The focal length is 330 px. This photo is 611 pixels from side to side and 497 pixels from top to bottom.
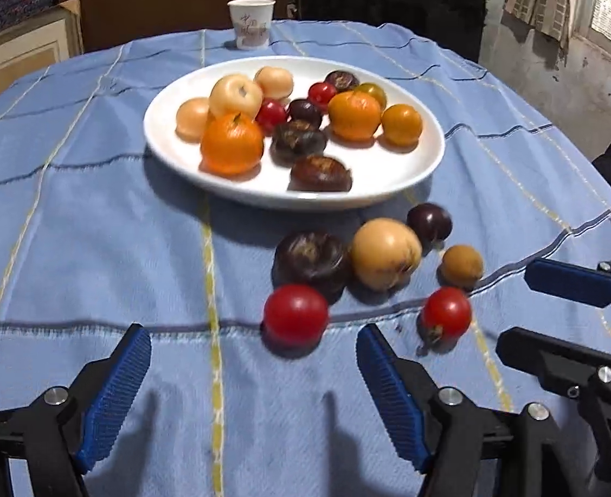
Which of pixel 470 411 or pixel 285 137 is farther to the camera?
pixel 285 137

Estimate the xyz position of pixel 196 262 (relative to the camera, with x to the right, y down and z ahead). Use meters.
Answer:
(-0.065, 0.009, 0.192)

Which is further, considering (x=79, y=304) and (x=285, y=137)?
(x=285, y=137)

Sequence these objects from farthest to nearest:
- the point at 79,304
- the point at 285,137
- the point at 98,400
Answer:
1. the point at 285,137
2. the point at 79,304
3. the point at 98,400

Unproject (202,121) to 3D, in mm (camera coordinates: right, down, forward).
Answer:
(-81, -104, 249)

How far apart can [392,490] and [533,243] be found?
0.737 feet

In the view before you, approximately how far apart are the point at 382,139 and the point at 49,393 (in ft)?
0.99

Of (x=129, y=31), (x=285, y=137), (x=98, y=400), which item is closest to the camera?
(x=98, y=400)

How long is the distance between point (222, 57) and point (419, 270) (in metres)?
0.43

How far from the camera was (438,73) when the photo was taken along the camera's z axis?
426mm

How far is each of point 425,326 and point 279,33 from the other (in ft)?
1.91

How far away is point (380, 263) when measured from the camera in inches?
6.83

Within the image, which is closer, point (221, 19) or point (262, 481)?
point (262, 481)

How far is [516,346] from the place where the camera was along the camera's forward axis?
10.8 centimetres

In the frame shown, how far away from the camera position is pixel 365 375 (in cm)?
11.0

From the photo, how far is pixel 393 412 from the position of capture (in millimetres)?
84

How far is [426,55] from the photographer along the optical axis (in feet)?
1.66

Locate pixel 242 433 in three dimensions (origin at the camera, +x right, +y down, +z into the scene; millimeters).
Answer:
(-26, 86, 135)

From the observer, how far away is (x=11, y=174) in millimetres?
232

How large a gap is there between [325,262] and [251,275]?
44 millimetres

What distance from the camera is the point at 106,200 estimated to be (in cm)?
21.9

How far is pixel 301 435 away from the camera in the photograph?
13.8 cm

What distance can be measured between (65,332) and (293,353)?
0.13 m
